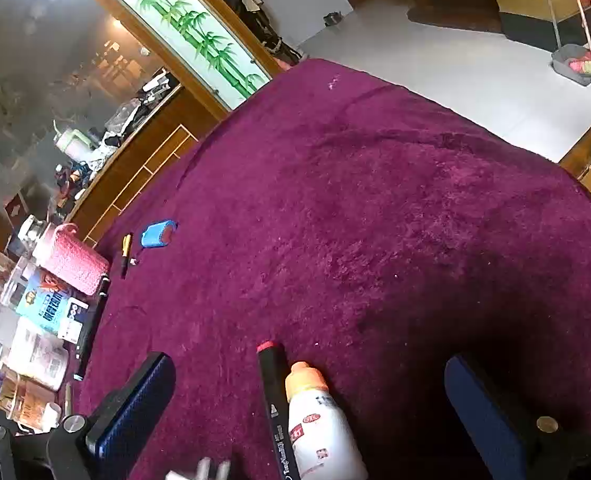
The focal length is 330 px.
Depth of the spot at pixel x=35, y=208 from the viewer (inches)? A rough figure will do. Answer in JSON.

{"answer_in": 46}

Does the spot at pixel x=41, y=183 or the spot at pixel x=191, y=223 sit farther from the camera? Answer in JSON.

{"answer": "spot at pixel x=41, y=183"}

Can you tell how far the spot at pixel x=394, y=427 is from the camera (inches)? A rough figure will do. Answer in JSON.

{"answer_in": 5}

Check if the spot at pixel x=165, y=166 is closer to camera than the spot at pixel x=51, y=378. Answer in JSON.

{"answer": false}

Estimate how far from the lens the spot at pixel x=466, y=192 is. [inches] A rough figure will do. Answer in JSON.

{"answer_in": 6}

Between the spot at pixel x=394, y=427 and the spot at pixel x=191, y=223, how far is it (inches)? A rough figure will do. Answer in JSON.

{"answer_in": 13}

